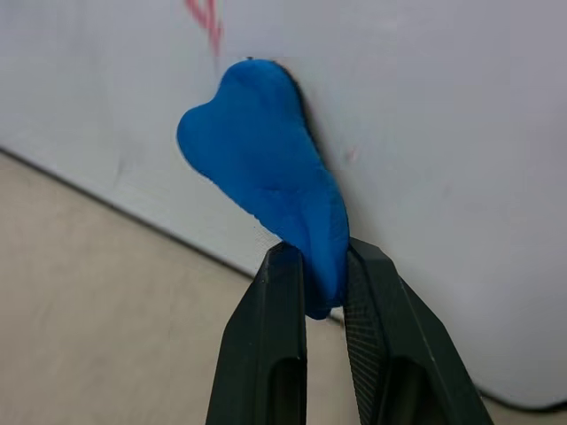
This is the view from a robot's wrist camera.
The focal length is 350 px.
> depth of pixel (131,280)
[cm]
Maybe 18.2 cm.
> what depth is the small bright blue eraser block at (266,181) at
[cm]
9.7 cm, roughly.
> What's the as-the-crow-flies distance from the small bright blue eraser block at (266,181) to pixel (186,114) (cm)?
3.4 cm
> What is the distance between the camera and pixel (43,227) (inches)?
Around 7.6 in.
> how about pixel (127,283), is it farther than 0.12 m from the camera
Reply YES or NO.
YES
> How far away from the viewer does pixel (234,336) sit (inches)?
2.6 in, roughly.
